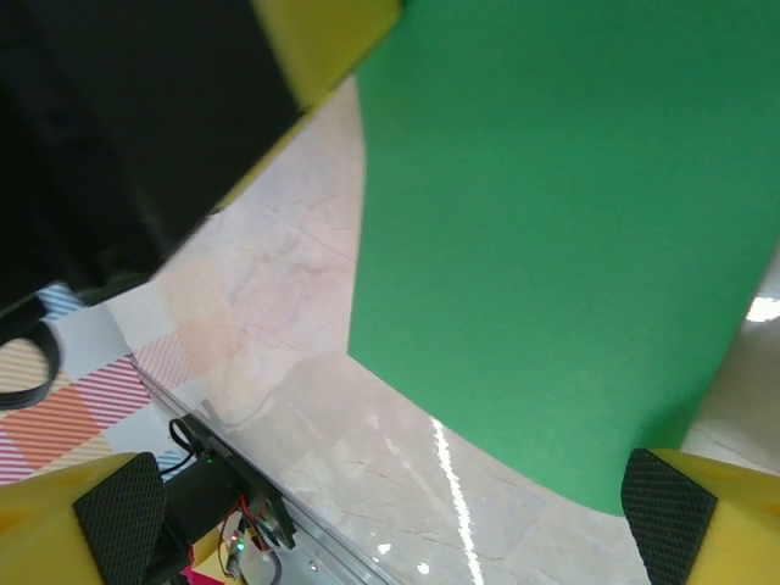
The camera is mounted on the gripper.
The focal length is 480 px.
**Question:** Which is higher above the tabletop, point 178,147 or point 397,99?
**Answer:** point 178,147

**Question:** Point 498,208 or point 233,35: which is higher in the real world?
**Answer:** point 233,35

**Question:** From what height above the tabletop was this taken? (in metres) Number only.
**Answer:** 0.090

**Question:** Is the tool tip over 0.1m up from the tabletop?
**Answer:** no

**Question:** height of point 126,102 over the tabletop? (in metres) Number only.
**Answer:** 0.062

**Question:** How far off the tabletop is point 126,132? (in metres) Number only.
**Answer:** 0.064

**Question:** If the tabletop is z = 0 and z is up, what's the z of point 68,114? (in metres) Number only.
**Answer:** 0.069

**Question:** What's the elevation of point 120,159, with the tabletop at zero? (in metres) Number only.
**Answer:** 0.066

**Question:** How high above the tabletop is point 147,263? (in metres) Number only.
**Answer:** 0.068

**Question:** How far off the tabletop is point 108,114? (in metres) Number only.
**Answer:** 0.065

